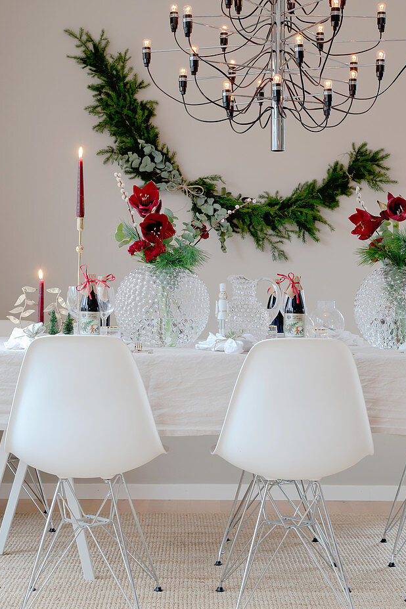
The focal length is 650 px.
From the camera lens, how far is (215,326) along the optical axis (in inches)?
128

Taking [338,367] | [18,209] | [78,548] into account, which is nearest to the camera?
[338,367]

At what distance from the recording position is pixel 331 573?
2.18 m

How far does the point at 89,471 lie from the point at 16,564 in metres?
0.76

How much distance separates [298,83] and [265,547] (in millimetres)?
2225

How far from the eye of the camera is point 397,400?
1.73 meters

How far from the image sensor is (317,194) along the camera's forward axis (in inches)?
127

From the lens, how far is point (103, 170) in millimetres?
3245

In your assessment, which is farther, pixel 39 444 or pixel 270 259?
pixel 270 259

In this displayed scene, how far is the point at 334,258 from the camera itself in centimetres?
328

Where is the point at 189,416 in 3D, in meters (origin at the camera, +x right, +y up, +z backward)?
(-0.04, -0.30, -1.76)

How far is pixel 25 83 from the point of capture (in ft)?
10.6

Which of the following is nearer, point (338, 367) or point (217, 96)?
point (338, 367)

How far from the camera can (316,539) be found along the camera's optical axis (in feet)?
8.08

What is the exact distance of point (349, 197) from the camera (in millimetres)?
3262

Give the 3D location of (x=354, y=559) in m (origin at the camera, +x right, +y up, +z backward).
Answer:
(0.54, -0.91, -2.30)

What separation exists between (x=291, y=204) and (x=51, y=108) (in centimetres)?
129

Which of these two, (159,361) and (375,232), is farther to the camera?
(375,232)

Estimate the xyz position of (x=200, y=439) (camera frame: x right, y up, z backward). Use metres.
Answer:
(-0.01, -0.66, -3.16)

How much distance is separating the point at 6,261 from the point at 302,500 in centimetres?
194

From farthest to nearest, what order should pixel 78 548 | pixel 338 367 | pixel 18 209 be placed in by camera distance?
pixel 18 209
pixel 78 548
pixel 338 367

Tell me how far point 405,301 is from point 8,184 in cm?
212

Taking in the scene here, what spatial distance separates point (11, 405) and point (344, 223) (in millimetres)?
2058
